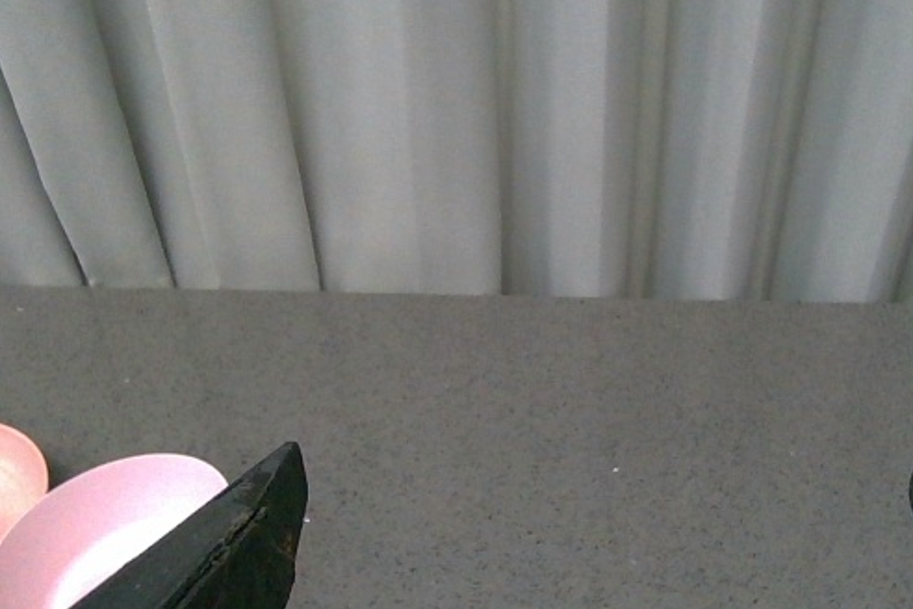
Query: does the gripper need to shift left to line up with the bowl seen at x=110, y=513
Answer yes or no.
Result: yes
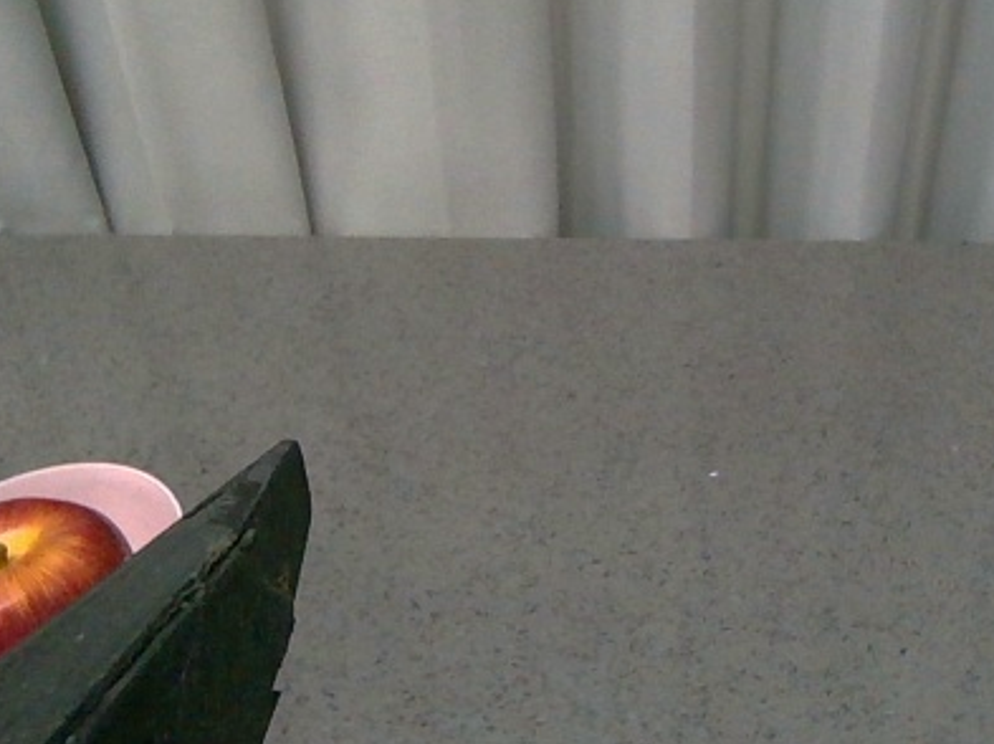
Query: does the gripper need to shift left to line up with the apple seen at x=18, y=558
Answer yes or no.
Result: yes
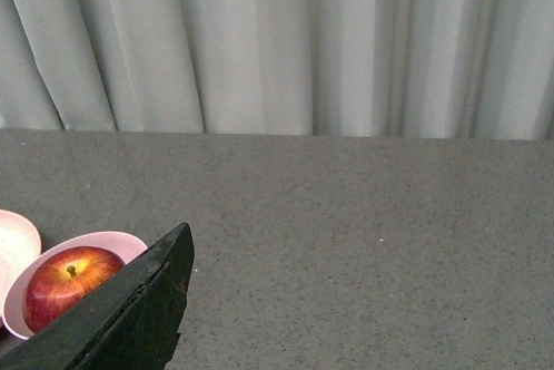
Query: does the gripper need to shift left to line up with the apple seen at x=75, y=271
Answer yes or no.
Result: yes
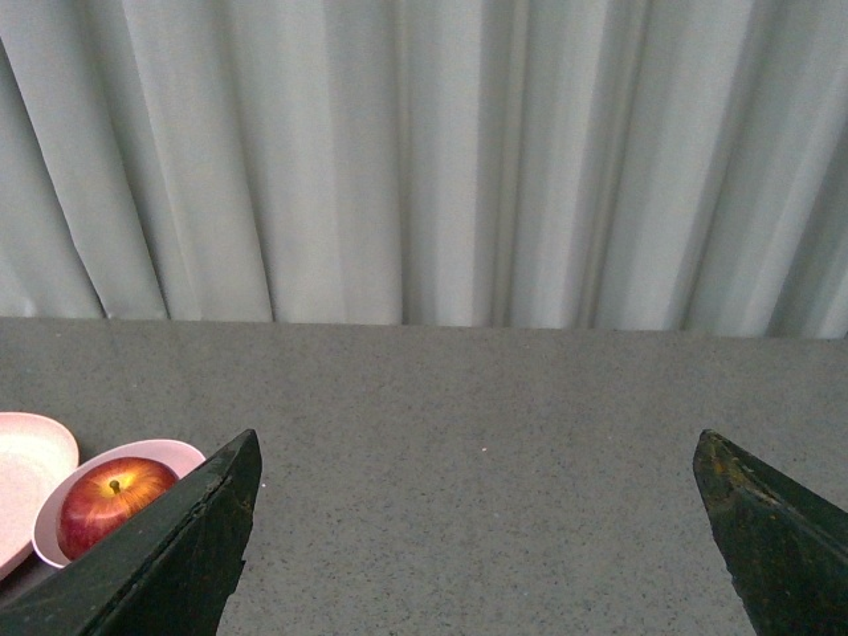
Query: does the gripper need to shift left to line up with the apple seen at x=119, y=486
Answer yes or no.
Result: yes
